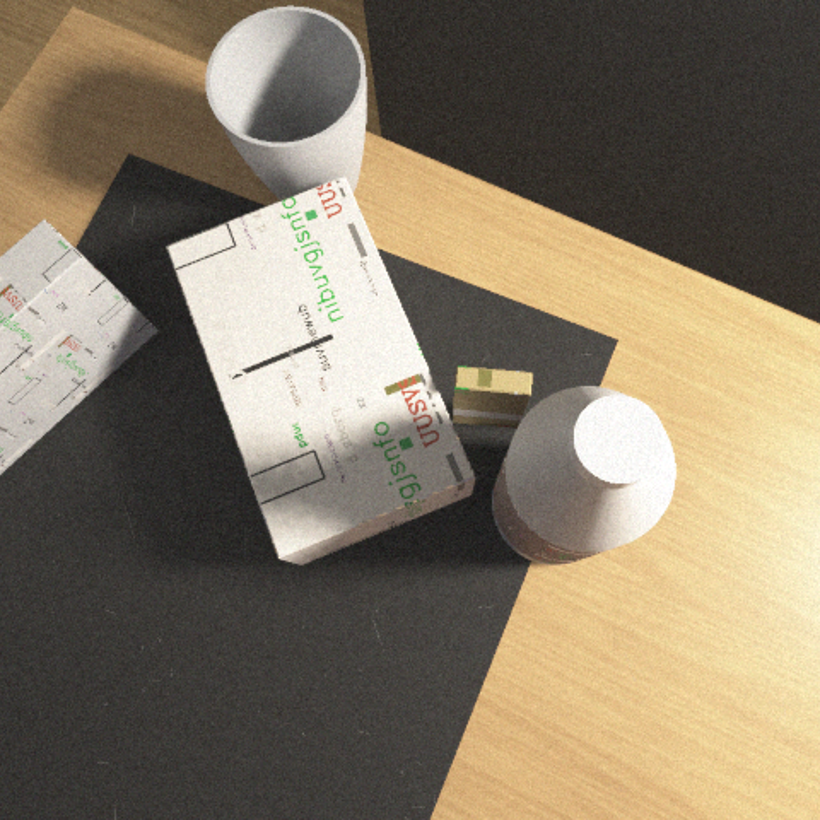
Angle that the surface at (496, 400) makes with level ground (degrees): 90
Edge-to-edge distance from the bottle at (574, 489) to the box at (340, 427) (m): 0.01
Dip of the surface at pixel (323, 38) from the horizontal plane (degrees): 86
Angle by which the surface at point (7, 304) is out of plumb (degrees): 90
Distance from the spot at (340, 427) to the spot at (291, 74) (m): 0.21
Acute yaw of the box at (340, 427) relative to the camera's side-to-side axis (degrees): 68
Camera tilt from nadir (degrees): 14
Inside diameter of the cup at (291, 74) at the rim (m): 0.08
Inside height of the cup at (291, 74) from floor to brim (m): 0.09
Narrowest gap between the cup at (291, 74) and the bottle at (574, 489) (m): 0.17
